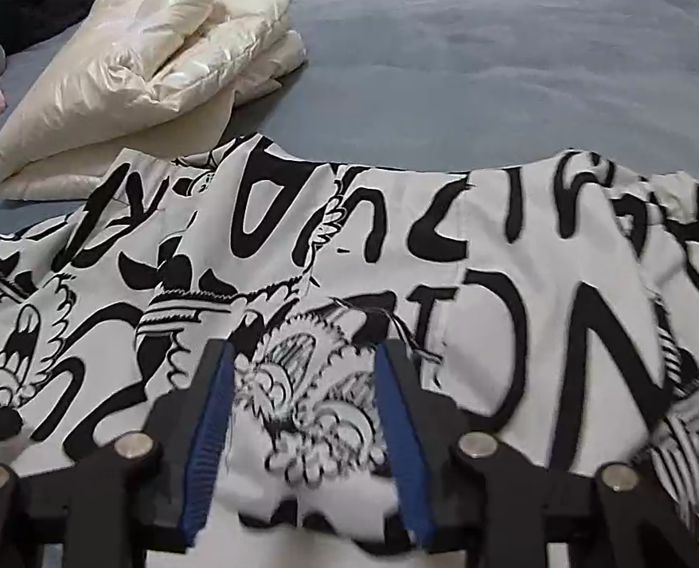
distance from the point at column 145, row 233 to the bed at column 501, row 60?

0.418 metres

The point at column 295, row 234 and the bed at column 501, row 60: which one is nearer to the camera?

the point at column 295, row 234

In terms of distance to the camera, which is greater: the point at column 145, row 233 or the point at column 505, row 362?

the point at column 145, row 233

